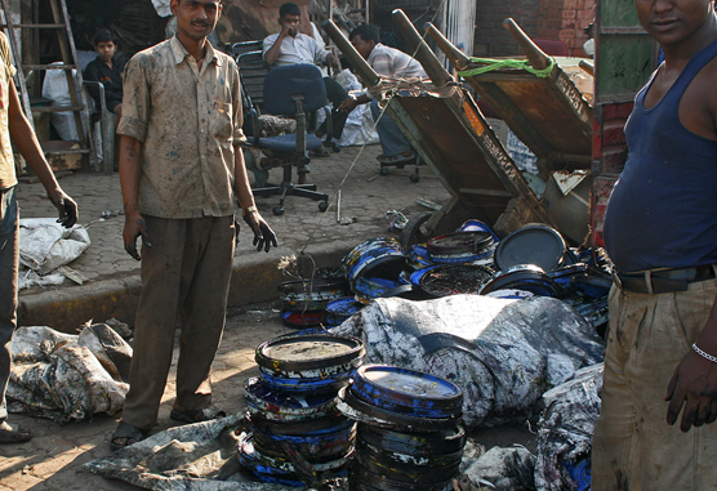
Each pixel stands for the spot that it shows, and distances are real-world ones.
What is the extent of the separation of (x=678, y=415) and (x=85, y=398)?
283 cm

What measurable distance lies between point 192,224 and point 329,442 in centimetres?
118

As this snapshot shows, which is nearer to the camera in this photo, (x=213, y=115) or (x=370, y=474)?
(x=370, y=474)

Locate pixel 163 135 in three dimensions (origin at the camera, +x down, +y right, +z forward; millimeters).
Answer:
(-491, -875, 3798)

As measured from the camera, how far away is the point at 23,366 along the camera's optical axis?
174 inches

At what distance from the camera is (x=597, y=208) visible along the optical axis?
5.80 metres

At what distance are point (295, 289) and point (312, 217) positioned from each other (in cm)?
208

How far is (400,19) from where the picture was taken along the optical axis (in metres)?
6.47

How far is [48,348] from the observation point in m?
4.54

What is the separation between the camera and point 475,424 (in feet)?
13.2

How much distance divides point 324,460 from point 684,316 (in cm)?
172

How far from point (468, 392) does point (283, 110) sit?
17.5 feet

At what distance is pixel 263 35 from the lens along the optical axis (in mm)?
12117

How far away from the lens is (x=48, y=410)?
417 centimetres

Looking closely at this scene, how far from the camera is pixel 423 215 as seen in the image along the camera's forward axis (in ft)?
23.0

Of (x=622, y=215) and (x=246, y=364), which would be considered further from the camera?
(x=246, y=364)

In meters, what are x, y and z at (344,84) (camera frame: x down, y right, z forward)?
(-2.23, -0.19, 11.87)

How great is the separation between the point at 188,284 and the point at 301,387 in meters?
0.88

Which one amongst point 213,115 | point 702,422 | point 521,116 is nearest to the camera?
point 702,422

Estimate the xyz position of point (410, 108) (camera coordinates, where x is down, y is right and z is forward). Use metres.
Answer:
(-1.07, 0.41, 6.74)

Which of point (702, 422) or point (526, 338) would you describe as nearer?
point (702, 422)

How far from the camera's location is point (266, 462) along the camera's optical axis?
139 inches

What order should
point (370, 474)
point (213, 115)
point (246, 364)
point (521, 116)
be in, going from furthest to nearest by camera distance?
point (521, 116), point (246, 364), point (213, 115), point (370, 474)
